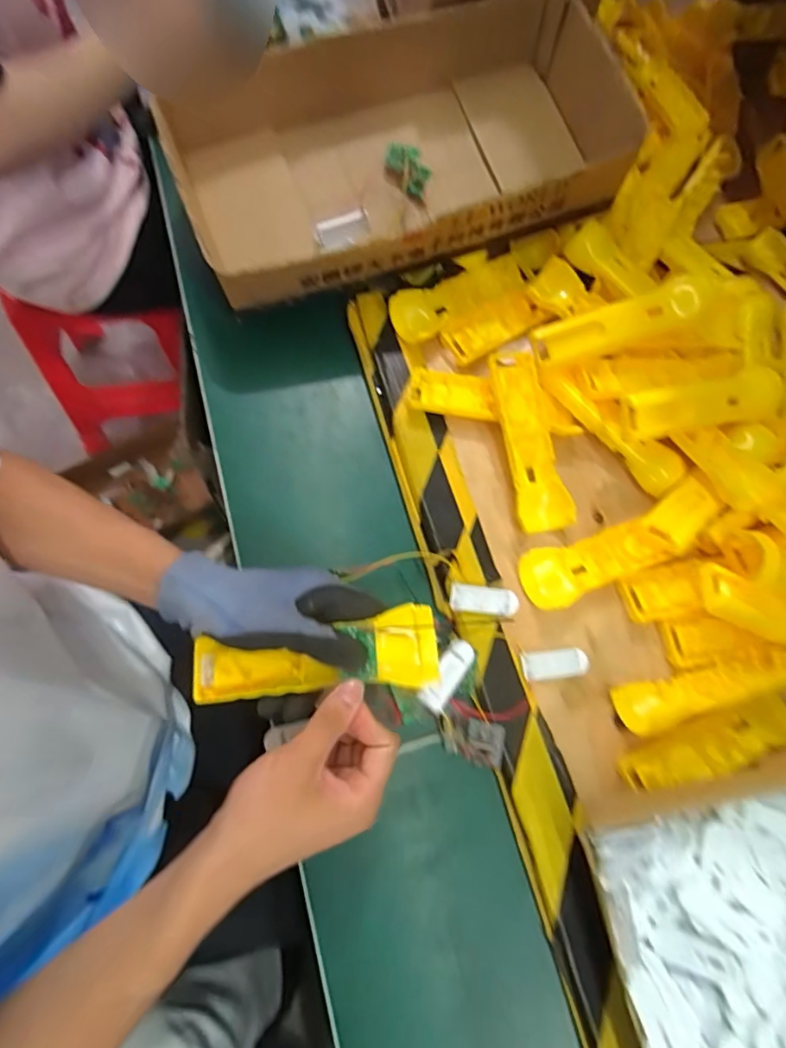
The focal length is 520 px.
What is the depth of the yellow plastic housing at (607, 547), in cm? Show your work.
Opposite edges: (524, 592), (718, 499)
Physical span ≈ 18.7 cm
Span in pixels = sqrt((718 - 524)^2 + (592 - 499)^2) = 215 px
Distance = focal length * physical span / span in pixels = 520 * 18.7 / 215 = 45.2 cm
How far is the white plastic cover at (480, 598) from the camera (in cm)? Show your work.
Opposite edges: (449, 597), (519, 605)
Physical span ≈ 5.9 cm
Span in pixels = sqrt((519 - 449)^2 + (605 - 597)^2) = 70 px
Distance = focal length * physical span / span in pixels = 520 * 5.9 / 70 = 43.8 cm
